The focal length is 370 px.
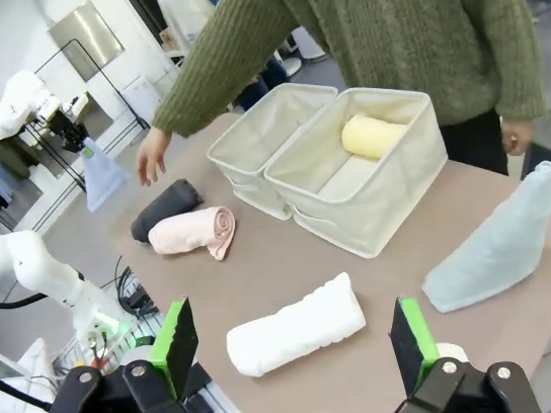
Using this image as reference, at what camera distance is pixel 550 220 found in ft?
1.561

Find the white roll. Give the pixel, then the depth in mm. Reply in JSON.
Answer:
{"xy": [298, 323], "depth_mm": 511}

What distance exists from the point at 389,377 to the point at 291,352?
0.148 metres

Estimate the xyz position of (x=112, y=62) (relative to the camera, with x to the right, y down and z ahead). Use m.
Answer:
(-1.983, -1.748, 3.941)

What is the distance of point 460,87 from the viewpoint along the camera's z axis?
612 mm

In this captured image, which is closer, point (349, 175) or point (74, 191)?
point (349, 175)

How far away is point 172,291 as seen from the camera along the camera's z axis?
794 mm

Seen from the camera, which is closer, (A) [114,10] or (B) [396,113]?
(B) [396,113]

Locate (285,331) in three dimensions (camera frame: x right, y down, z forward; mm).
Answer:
(13, 181, 511)

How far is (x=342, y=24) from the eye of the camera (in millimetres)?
636

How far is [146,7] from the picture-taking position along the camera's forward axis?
3840 mm

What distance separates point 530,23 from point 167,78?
181.05 inches

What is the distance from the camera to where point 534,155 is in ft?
3.770

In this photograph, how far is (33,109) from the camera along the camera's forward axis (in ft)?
2.809

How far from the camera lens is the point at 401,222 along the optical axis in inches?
24.46

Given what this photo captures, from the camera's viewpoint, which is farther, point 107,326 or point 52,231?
point 52,231

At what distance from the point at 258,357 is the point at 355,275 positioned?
21.3cm

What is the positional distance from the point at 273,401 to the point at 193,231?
0.408 m
